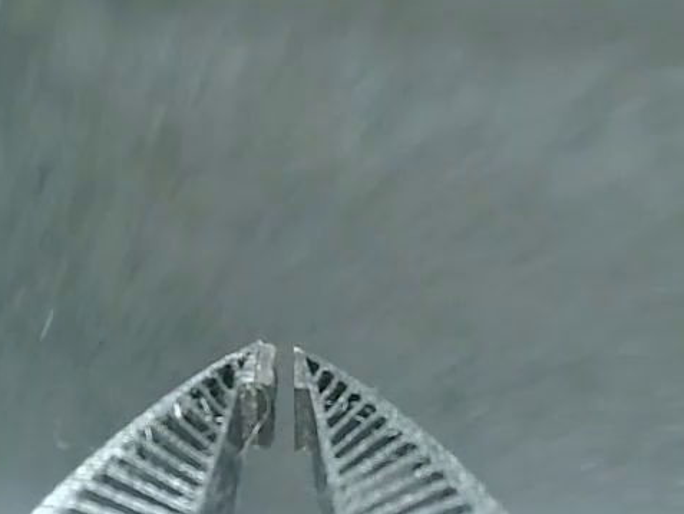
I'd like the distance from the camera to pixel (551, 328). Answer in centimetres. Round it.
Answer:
16 centimetres
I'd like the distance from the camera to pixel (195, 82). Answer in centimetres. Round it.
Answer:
18 centimetres
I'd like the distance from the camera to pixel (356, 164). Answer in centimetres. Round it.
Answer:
17 centimetres
